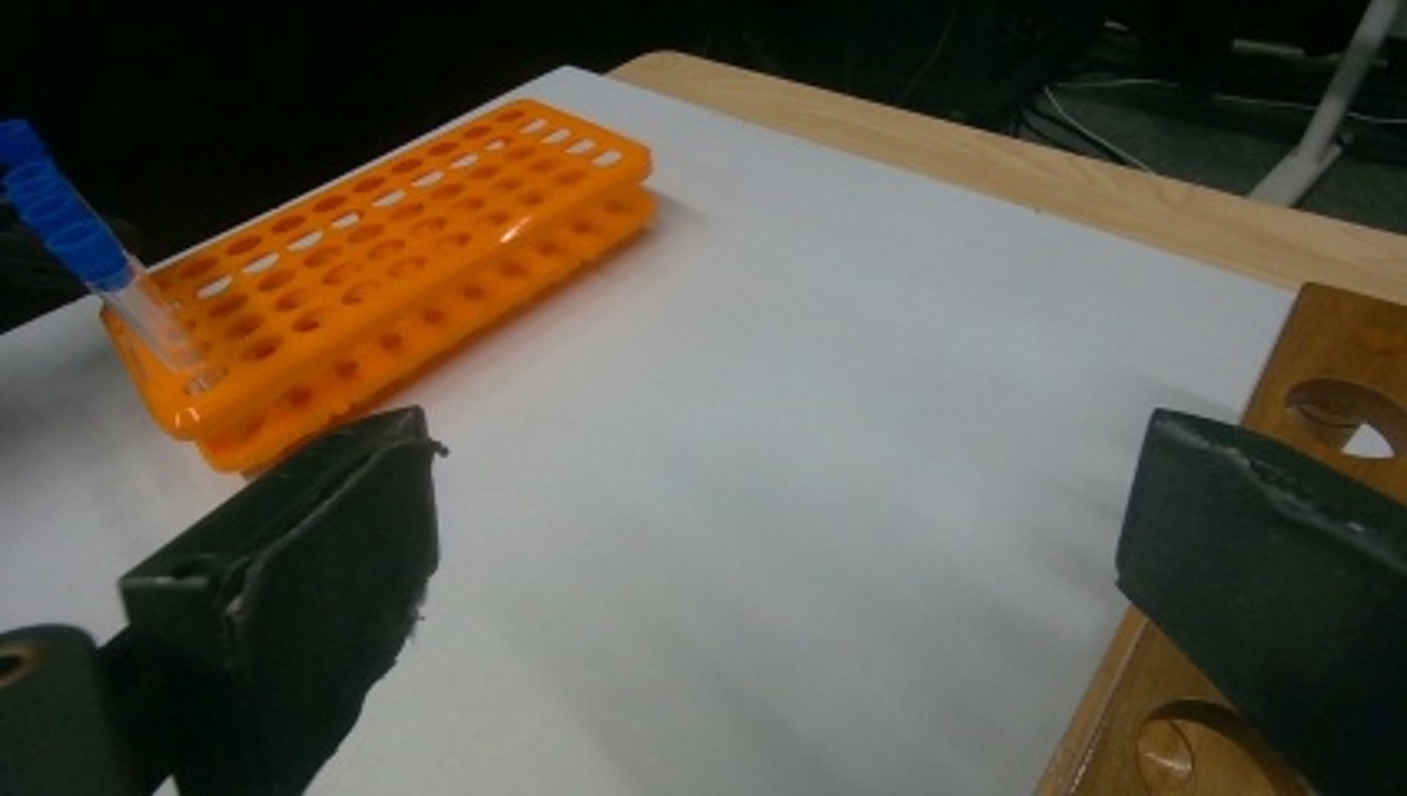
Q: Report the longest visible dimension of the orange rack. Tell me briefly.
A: At its longest, the orange rack measures roughly 24.0 centimeters.
